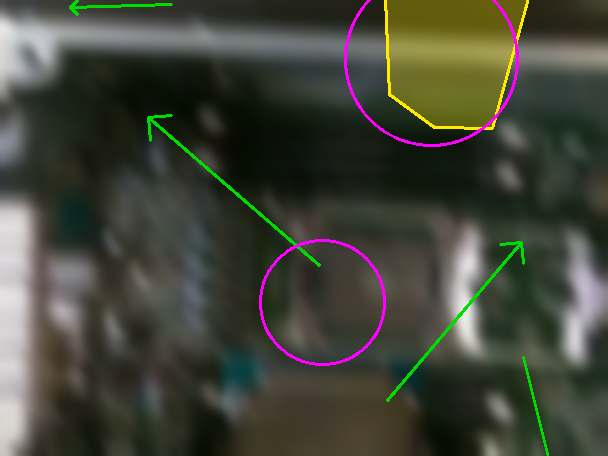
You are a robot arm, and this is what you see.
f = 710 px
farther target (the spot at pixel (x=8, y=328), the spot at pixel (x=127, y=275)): the spot at pixel (x=127, y=275)
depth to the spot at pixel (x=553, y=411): 14.7 inches
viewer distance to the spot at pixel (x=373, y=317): 14.3 inches
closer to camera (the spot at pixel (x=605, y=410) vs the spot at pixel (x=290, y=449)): the spot at pixel (x=290, y=449)
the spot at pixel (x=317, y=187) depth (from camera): 14.2 inches
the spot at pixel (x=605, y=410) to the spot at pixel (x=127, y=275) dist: 10.2 inches
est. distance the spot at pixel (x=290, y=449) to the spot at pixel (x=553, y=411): 10.2 inches
